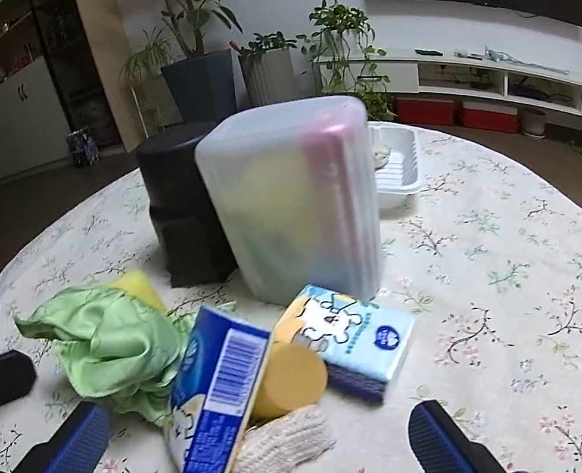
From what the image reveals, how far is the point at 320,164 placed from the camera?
19.6 centimetres

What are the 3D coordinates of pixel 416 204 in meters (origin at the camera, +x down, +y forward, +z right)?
(-0.035, 0.352, 0.125)

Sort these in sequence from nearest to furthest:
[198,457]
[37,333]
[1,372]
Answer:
[1,372] → [198,457] → [37,333]

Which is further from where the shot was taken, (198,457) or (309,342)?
(309,342)

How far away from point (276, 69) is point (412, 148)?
1632 millimetres

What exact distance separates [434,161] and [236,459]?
41.1cm

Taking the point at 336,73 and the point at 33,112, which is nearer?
the point at 336,73

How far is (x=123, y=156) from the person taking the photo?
7.709 feet

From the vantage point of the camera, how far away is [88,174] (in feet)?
7.30

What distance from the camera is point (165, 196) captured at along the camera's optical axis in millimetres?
261

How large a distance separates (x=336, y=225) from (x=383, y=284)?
0.249 feet

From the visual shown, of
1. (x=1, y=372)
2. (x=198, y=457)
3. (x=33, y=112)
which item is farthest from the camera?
(x=33, y=112)

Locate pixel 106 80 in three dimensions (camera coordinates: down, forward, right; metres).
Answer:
(-1.131, 2.121, -1.212)

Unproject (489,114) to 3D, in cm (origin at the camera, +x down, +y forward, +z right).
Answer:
(-72.9, 177.5, 111.8)

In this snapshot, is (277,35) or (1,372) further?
(277,35)

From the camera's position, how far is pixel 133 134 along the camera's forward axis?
2405mm

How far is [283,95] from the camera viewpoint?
75.33 inches

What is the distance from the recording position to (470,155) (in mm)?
443

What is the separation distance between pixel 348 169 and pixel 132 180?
17.03 inches

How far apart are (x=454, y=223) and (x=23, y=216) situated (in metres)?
2.48

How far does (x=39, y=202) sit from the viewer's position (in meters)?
2.05

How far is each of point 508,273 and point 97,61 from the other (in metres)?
2.61

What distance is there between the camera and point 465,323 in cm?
21.9
